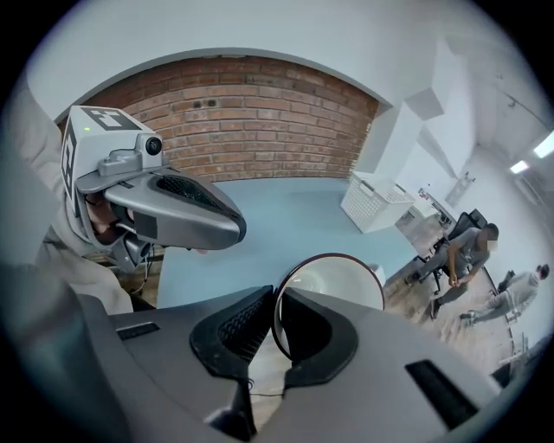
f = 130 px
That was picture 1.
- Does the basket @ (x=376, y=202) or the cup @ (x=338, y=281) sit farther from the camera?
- The basket
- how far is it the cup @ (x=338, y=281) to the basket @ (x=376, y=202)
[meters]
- 0.509 meters
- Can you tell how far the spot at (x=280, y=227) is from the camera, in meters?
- 0.554 meters
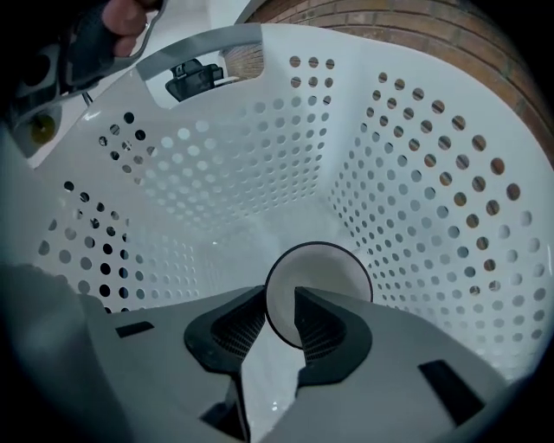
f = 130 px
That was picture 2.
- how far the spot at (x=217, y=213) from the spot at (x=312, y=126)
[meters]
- 0.139 meters
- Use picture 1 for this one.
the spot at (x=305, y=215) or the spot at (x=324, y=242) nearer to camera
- The spot at (x=324, y=242)
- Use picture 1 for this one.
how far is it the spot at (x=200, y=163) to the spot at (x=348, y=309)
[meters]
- 0.853 meters
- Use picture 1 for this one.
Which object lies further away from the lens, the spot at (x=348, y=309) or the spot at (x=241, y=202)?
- The spot at (x=241, y=202)
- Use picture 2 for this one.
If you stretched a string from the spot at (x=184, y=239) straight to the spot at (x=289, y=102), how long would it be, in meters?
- 0.193 meters
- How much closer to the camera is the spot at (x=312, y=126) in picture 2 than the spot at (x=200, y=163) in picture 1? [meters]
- 0.547 meters
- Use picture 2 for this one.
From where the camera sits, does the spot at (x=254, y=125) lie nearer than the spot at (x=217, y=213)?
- Yes
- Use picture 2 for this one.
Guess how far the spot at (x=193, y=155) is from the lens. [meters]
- 0.088 meters
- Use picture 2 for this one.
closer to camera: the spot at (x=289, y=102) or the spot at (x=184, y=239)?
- The spot at (x=289, y=102)
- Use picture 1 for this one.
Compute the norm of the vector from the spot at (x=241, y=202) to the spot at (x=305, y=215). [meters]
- 0.322 meters
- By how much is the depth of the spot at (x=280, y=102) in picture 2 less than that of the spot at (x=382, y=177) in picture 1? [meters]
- 0.583 meters
